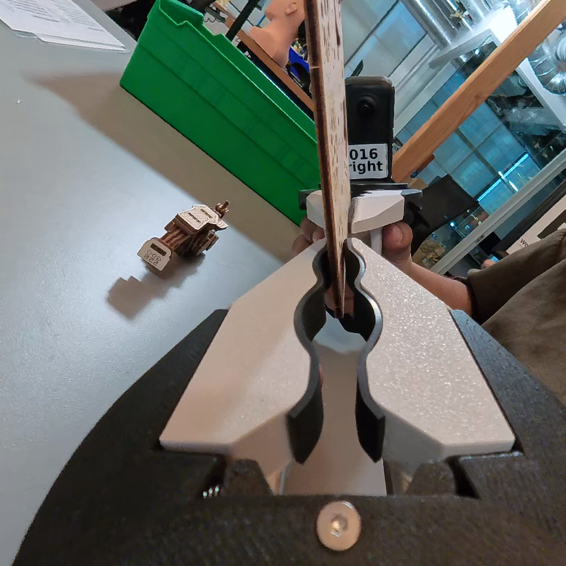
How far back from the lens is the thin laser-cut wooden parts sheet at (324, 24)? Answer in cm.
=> 9.1 centimetres
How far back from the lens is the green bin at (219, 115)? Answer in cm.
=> 44.2 centimetres
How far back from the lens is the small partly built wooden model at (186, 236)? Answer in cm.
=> 24.5 centimetres
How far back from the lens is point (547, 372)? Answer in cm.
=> 27.5 centimetres
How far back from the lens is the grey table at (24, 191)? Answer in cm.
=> 23.0 centimetres
